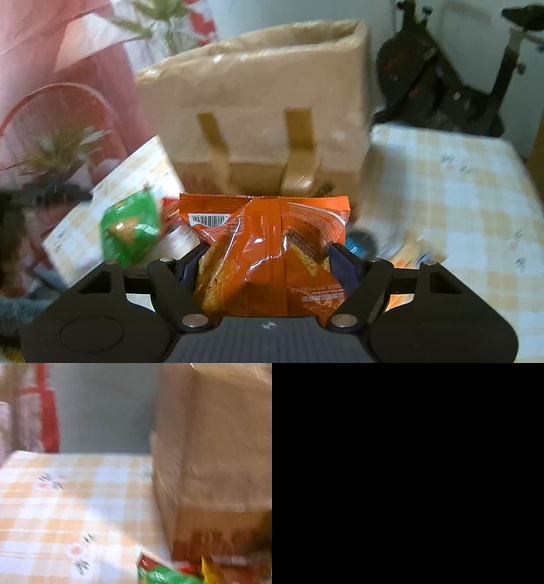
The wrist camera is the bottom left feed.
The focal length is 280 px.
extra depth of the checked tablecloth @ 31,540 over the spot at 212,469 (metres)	0.099
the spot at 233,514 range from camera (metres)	0.256
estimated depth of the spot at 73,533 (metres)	0.341
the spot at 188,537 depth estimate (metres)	0.270
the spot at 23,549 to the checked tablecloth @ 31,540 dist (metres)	0.018
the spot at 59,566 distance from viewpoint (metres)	0.293
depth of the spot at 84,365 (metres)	1.117
